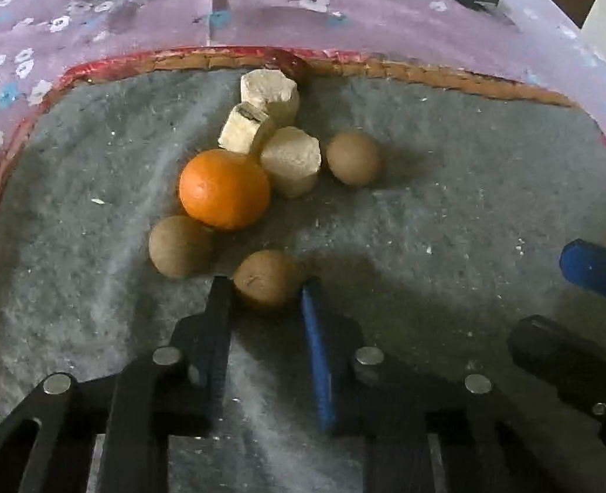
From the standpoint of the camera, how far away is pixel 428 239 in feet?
0.487

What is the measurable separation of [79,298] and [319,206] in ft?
0.336

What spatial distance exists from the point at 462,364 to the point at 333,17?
0.231 m

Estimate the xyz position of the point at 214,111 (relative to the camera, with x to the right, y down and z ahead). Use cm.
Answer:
(-4.1, -6.2, 15.6)

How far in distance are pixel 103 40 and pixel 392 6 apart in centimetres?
21.3

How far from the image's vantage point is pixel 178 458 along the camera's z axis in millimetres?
98

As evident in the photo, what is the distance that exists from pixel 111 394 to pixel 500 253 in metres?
0.159

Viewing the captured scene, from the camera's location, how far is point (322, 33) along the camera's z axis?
206 millimetres

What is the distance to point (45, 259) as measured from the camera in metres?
0.121

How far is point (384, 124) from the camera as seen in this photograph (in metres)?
0.173

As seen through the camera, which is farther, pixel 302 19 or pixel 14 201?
pixel 302 19

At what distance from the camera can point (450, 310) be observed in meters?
0.135

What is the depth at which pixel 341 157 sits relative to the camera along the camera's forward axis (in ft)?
0.462

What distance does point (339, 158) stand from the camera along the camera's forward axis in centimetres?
14.1

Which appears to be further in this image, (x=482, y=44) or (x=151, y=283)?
(x=482, y=44)

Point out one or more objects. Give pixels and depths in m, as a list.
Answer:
- orange (224, 188): 0.119 m
- grey mat (445, 219): 0.154 m
- brown round fruit (268, 287): 0.114 m

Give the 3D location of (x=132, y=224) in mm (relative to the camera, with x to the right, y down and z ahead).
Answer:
(-67, -8, 132)

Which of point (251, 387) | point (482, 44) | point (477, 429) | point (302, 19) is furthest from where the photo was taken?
point (482, 44)
